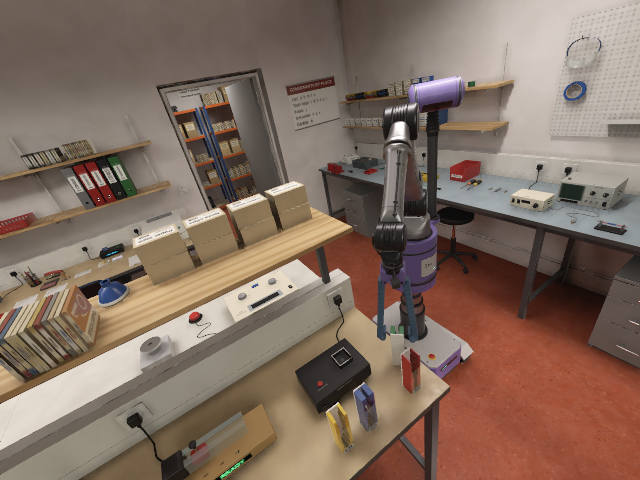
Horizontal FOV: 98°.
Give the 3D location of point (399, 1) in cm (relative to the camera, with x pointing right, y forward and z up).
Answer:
(75.7, 263.4, 227.2)

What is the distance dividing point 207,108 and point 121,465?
18.435 ft

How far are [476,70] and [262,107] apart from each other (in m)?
2.244

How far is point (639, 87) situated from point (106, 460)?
3.145 m

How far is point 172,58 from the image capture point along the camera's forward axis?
2.643 meters

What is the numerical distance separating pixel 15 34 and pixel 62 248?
1736mm

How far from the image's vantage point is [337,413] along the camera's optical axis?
828mm

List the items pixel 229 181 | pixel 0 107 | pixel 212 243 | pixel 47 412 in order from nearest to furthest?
1. pixel 212 243
2. pixel 47 412
3. pixel 0 107
4. pixel 229 181

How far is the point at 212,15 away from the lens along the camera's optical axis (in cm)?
269.5

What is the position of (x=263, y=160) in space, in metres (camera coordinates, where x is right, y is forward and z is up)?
(-0.794, 3.888, 1.118)

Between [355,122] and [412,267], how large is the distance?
2.615m

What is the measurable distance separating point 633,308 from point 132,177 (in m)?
3.985

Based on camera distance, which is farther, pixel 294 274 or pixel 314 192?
pixel 314 192

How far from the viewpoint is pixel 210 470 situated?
83.1cm

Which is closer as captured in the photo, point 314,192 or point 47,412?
point 47,412

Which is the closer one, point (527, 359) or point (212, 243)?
point (212, 243)

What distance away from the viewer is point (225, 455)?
859 millimetres

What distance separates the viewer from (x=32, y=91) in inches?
88.49

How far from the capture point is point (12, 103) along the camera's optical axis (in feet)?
7.261

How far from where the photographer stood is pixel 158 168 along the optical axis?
2876 millimetres

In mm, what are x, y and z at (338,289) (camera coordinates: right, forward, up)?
(85, 1265, -226)

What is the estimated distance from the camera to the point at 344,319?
1324mm

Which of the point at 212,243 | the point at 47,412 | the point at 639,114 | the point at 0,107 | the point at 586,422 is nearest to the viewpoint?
the point at 212,243
